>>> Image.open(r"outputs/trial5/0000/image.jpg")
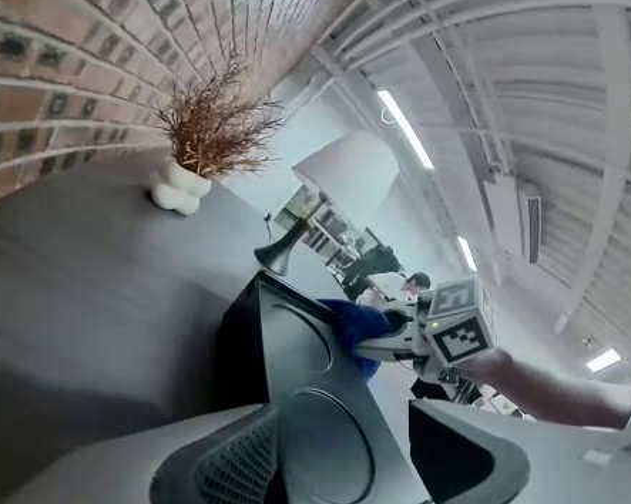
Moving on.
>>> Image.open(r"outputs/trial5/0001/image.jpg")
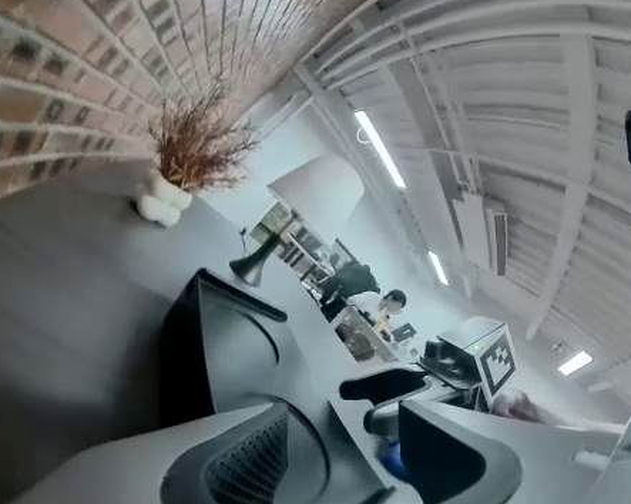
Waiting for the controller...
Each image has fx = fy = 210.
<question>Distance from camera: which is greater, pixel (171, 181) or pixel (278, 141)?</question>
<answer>My answer is pixel (278, 141).</answer>
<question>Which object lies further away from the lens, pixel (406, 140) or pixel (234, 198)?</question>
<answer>Pixel (234, 198), I'd say.</answer>
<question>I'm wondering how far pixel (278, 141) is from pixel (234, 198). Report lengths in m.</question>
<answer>approx 1.10 meters</answer>
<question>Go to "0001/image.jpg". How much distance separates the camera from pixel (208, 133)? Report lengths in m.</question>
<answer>That's 0.35 meters.</answer>
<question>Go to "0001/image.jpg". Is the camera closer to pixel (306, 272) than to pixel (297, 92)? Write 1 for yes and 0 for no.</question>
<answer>0</answer>
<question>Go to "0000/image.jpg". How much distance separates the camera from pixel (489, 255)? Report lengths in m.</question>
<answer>Pixel (489, 255) sits about 3.31 meters away.</answer>
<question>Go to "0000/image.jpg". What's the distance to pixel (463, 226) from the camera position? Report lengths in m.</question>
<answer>3.54 meters, roughly.</answer>
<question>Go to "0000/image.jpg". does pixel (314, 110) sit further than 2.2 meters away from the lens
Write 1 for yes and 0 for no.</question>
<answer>1</answer>
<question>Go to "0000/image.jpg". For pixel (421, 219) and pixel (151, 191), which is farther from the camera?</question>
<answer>Pixel (421, 219) is farther.</answer>
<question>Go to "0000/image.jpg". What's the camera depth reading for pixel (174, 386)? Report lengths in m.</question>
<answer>It's roughly 0.14 meters from the lens.</answer>
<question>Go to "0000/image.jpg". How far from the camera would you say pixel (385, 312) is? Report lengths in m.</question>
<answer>Depth: 0.31 meters.</answer>
